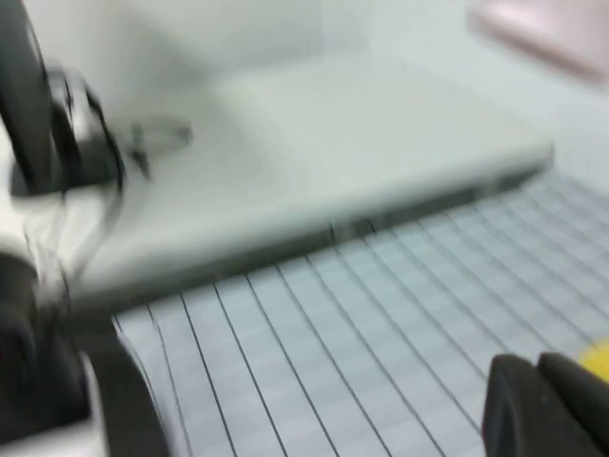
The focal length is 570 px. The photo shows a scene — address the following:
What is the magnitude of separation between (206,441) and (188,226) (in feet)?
1.055

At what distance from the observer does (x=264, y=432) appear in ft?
1.650

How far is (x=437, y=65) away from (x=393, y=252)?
499 mm

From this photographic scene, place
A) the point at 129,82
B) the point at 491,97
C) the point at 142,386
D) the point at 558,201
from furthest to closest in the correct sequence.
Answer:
the point at 129,82
the point at 491,97
the point at 558,201
the point at 142,386

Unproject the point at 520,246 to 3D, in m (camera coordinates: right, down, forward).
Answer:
(0.261, 0.012, 0.674)

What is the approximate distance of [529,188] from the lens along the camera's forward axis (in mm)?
765

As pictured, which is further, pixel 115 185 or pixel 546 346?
pixel 115 185

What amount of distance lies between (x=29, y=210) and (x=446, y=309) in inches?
22.78

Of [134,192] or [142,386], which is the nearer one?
[142,386]

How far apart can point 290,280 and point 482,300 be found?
0.696 ft

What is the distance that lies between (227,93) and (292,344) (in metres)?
0.672

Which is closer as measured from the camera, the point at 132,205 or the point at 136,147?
the point at 132,205

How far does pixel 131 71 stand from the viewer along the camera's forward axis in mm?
1171

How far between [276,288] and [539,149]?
0.460 metres

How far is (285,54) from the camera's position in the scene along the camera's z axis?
1306mm

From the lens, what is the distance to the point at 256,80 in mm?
1162

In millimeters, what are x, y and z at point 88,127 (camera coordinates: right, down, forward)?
(-345, -180, 956)

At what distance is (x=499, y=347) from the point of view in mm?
554

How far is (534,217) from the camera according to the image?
71.6 centimetres

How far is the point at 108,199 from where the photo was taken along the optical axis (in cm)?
81.4

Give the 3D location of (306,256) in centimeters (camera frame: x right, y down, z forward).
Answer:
(1.2, 2.6, 70.0)

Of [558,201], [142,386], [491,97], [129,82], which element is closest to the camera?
[142,386]

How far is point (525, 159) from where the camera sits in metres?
0.844
